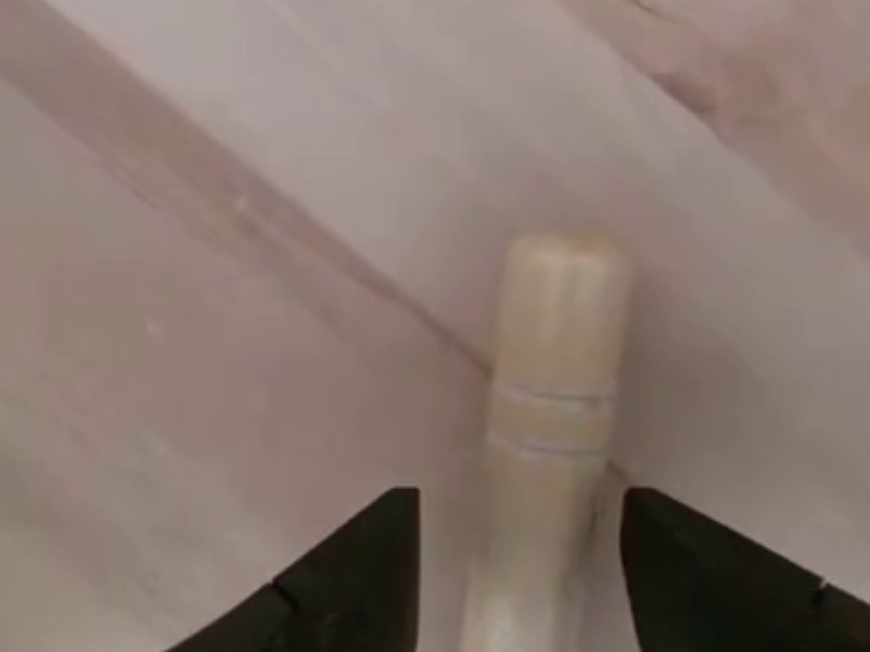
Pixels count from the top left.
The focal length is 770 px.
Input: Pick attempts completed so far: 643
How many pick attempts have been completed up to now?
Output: 643 pick attempts
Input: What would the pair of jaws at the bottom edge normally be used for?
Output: Gripping and picking up objects
Input: What horizontal-and-vertical displacement aligns the gripper with the handle at (517, 520) in centimeters? Answer in a sentence.
Output: To face the handle at (517, 520) head-on, the hand should translate 0.2 cm to the left and 0.3 cm up.
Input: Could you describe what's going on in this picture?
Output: A pale tan rod with a rounded end and two thin grooves around it lies on a pinkish-grey surface with brownish diagonal streaks. Two dark gripper fingers reach in from the bottom edge, one on either side of the rod. The image is a bit blurry.
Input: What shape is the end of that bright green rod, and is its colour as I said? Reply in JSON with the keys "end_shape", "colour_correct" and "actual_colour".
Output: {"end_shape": "rounded", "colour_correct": false, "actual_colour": "pale tan"}
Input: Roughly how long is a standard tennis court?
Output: A standard tennis court is about 23.8 metres (78 feet) long.
